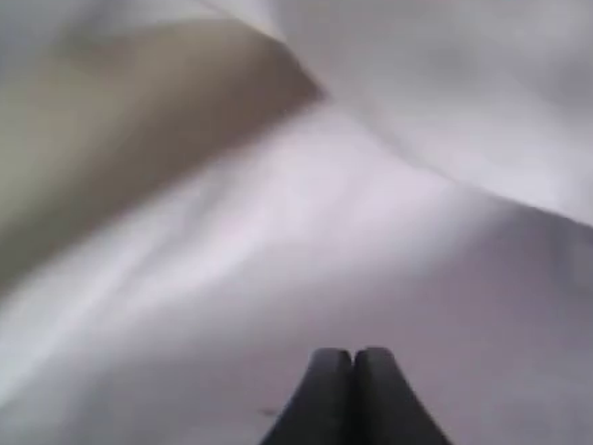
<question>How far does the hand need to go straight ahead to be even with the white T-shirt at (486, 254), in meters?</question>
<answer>0.055 meters</answer>
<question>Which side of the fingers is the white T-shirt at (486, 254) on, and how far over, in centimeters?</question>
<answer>3.7 centimeters right</answer>
